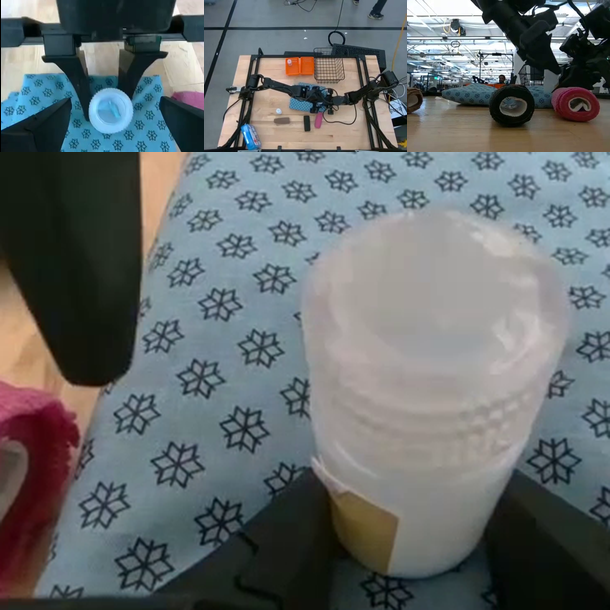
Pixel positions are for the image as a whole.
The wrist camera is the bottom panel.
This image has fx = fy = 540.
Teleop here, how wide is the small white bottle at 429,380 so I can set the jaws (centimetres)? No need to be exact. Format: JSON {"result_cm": 3}
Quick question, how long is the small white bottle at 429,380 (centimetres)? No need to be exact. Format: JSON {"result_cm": 6}
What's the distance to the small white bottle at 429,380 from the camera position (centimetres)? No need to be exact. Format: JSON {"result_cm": 6}
